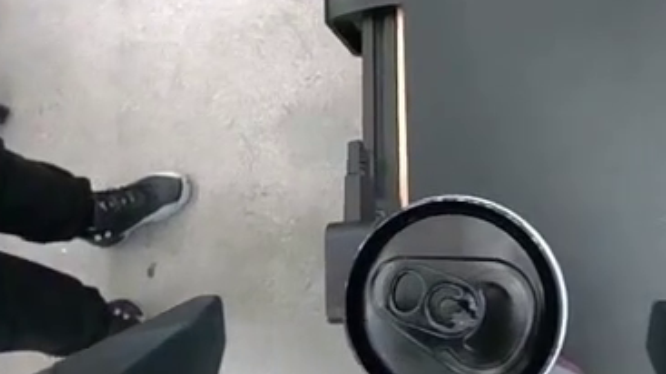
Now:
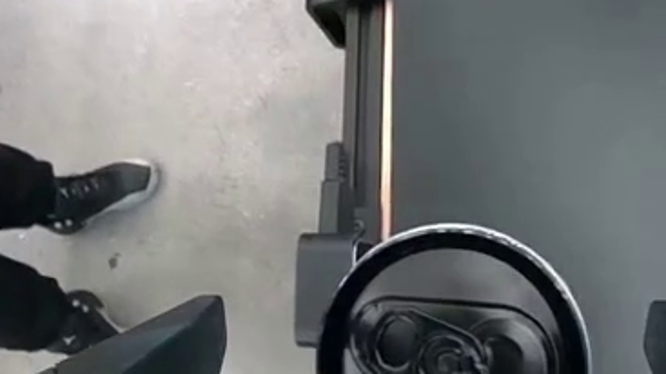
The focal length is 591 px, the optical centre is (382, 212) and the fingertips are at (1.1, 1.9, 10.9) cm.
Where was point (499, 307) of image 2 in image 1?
[489, 260]
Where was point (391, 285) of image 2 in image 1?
[401, 247]
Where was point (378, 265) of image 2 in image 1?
[391, 231]
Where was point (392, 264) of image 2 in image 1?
[402, 229]
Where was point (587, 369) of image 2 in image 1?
[560, 305]
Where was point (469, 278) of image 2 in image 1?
[463, 238]
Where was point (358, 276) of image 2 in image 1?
[375, 240]
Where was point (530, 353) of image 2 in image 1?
[516, 297]
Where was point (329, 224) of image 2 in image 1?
[353, 213]
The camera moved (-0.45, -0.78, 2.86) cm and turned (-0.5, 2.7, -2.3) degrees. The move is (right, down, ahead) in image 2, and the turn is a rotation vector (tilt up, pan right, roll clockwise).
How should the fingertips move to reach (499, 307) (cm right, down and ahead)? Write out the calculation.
Match in image 1: (489, 260)
Lens distortion: small
Without the rotation = (489, 260) rotated by (0.5, -2.7, 2.3) degrees = (459, 258)
Parallax in y = 258 − 307 = -49 px
Pixels from centre = 258 − 212 = 46 px
Depth = (focal length × move down − pixels from centre × move ahead) / parallax = (591 × (-0.78) − 46 × 2.86) / (-49) = (-460.98 − 131.56) / (-49) = -592.54 / (-49) = 12.1 cm
Right of the camera = (x − centre x) × depth / focal length = (499 − 382) × 12.1 / 591 = 2.4 cm
Down from the camera = (y − centre y) × depth / focal length = (307 − 212) × 12.1 / 591 = 1.9 cm
From the fingertips = (right, down, depth) − fingertips = (2.4, 1.9, 12.1) − (1.1, 1.9, 10.9) = (1.3, 0.0, 1.2) cm
If I closed now, would that point be between the fingertips? maybe
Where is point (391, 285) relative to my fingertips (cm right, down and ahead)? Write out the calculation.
Match in image 1: (401, 247)
Lens distortion: small
Without the rotation = (401, 247) rotated by (0.5, -2.7, 2.3) degrees = (372, 242)
Parallax in y = 242 − 285 = -43 px
Pixels from centre = 242 − 212 = 30 px
Depth = (focal length × move down − pixels from centre × move ahead) / parallax = (591 × (-0.78) − 30 × 2.86) / (-43) = (-460.98 − 85.8) / (-43) = -546.78 / (-43) = 12.7 cm
Right of the camera = (x − centre x) × depth / focal length = (391 − 382) × 12.7 / 591 = 0.2 cm
Down from the camera = (y − centre y) × depth / focal length = (285 − 212) × 12.7 / 591 = 1.6 cm
From the fingertips = (right, down, depth) − fingertips = (0.2, 1.6, 12.7) − (1.1, 1.9, 10.9) = (-0.9, -0.3, 1.8) cm
If I closed now, would that point be between the fingertips? no
